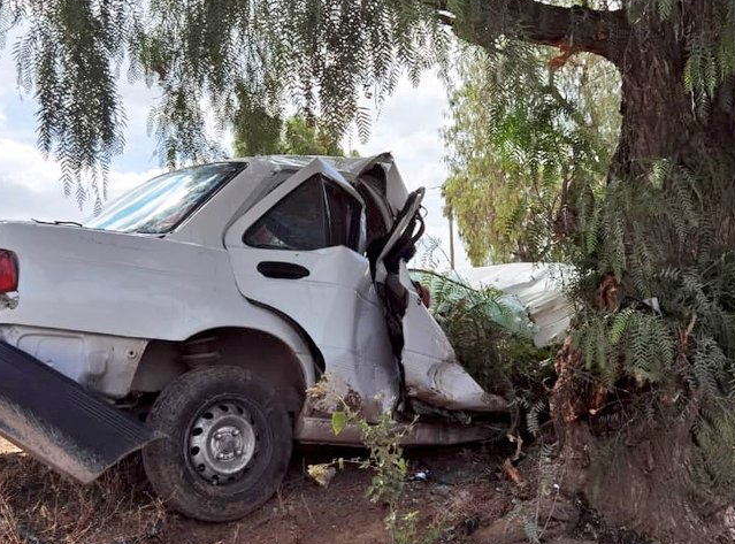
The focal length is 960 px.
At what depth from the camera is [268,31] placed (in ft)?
15.7

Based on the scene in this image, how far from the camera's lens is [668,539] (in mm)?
4797

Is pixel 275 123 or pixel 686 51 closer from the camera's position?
pixel 686 51

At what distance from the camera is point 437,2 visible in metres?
4.24

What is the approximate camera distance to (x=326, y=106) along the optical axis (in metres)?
5.01

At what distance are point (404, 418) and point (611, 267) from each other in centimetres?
166

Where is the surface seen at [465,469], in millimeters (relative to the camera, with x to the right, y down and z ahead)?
(602, 1222, 5978)

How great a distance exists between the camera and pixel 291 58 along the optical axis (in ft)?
15.8

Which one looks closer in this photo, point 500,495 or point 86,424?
point 86,424

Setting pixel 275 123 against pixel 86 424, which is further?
pixel 275 123

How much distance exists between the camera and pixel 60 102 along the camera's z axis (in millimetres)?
4527

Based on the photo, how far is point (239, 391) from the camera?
4.98m

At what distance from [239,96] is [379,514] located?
247 cm

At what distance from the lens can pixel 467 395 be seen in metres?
5.90

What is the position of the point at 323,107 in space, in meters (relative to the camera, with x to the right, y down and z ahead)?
(-0.23, -0.87, 5.04)

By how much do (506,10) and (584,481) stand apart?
2.45 m

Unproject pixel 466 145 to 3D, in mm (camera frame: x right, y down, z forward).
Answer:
(1901, -2442, 18536)

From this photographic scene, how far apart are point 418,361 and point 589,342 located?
1249mm

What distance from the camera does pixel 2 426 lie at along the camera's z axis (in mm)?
4261

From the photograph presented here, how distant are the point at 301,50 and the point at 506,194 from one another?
1964mm

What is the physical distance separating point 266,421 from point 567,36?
2753 millimetres
